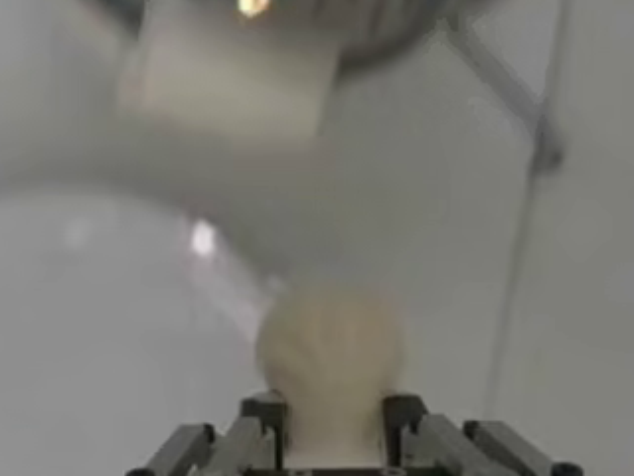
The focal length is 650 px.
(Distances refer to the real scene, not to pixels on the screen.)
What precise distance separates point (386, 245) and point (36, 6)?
0.992 ft

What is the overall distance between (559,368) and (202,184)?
358 millimetres

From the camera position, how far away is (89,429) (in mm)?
433

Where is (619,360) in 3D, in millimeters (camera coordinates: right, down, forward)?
(282, 115, 608)

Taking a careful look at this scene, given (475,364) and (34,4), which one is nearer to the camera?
(34,4)

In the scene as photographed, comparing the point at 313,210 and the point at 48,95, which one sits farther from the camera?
the point at 313,210

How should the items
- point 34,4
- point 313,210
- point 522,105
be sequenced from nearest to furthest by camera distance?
point 34,4 < point 313,210 < point 522,105

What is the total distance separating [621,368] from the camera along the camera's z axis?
1.999 ft

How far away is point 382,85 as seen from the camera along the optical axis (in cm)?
52.0

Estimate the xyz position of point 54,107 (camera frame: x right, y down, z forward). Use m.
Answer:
(-0.175, -0.086, 0.430)

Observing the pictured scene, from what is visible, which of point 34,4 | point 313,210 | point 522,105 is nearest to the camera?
point 34,4

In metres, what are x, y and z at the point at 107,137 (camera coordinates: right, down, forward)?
(-0.143, -0.068, 0.442)

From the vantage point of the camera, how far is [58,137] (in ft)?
1.411

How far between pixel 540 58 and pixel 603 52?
7.2 cm

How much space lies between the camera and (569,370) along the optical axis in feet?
1.930

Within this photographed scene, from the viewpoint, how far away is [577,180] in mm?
592

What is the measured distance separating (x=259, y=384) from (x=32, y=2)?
0.303m

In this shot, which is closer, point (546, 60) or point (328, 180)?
point (328, 180)

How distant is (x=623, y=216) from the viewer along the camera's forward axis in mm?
611

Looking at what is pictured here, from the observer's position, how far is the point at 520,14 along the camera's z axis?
22.45 inches

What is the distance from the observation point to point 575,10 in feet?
1.944

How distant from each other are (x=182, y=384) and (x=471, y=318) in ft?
0.810
